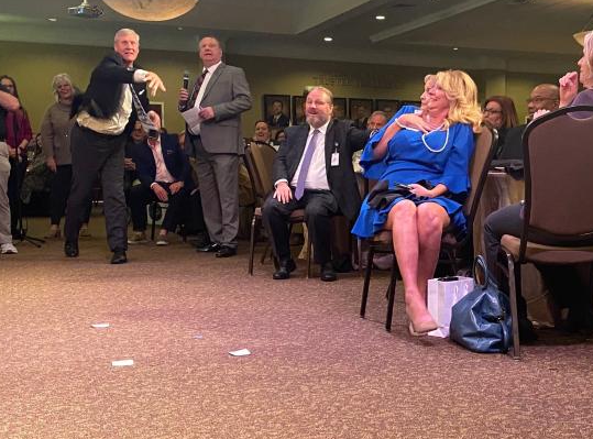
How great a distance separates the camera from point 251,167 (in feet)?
17.0

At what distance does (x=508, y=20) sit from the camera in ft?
39.7

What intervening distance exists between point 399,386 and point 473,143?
1.34 meters

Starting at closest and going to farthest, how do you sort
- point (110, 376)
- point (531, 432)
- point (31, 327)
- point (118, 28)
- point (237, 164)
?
point (531, 432), point (110, 376), point (31, 327), point (237, 164), point (118, 28)

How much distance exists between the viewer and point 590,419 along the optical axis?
1.98 meters

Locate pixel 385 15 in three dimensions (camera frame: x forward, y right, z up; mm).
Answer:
(10681, 1301, 2969)

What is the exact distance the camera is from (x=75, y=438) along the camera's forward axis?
196cm

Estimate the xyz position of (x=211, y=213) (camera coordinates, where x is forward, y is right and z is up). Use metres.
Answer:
(5.78, -0.65, 0.04)

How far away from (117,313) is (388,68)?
1159 cm

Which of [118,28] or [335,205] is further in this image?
[118,28]

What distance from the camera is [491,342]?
2.67m

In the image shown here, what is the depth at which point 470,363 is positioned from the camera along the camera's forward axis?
8.39 feet

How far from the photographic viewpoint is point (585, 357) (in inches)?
103

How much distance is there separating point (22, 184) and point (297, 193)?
3.82 metres

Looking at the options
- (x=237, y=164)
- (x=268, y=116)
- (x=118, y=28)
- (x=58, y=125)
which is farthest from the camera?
(x=268, y=116)

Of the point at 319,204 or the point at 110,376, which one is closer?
the point at 110,376

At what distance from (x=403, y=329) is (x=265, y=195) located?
2.27m

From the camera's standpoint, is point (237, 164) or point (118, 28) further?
point (118, 28)

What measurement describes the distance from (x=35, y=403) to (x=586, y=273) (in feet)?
6.88

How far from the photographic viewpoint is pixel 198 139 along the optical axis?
5.63 metres

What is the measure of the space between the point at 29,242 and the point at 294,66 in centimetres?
770

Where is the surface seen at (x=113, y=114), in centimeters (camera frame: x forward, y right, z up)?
(509, -123, 71)

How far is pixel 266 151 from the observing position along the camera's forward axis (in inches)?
211
